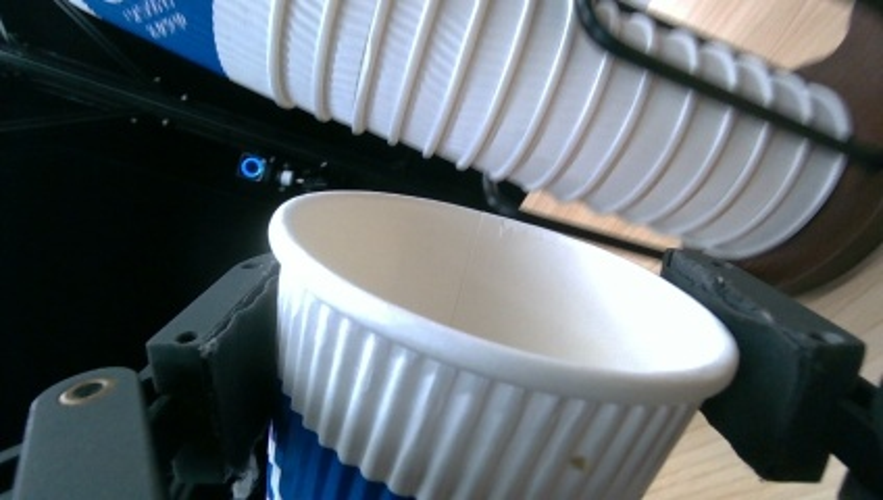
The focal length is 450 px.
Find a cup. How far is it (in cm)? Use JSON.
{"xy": [469, 353], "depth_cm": 4.8}
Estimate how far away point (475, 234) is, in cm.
10.3
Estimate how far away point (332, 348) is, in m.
0.057
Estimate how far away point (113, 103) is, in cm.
130.8
